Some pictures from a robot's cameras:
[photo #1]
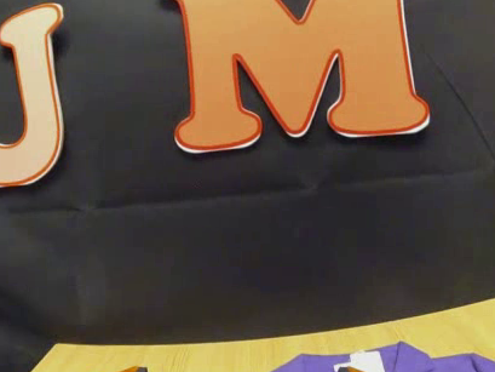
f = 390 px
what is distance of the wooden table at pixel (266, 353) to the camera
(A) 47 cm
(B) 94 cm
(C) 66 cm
C
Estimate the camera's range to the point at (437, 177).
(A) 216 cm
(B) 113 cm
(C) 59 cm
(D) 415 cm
C
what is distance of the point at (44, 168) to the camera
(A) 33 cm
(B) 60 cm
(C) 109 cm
B
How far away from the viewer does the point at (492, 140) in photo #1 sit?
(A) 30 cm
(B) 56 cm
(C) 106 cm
B
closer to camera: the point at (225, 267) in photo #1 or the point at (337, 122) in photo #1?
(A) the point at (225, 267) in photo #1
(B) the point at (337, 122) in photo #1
B
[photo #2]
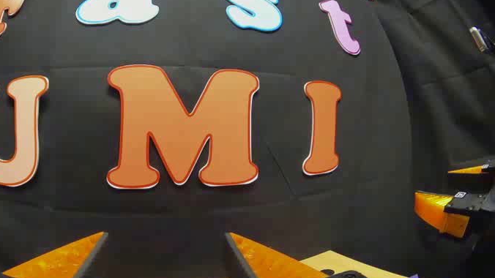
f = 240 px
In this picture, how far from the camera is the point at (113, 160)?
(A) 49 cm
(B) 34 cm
A
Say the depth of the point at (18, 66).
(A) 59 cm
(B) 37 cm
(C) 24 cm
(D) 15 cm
B
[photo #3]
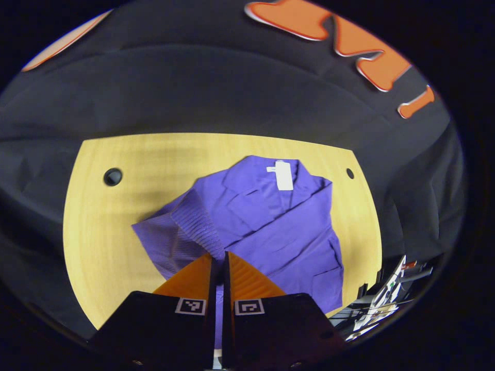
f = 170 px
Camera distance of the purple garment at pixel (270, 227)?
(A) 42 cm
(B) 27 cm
A
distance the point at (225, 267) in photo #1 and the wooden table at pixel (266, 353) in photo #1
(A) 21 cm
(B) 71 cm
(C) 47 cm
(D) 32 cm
A
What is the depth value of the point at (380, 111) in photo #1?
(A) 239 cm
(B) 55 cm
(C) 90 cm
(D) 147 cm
B
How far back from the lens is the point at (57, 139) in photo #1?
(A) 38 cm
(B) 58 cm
B
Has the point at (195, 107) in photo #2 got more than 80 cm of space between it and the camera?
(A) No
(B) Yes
A
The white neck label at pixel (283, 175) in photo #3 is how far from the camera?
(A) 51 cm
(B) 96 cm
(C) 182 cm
A
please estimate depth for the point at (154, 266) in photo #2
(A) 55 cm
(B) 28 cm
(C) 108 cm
A
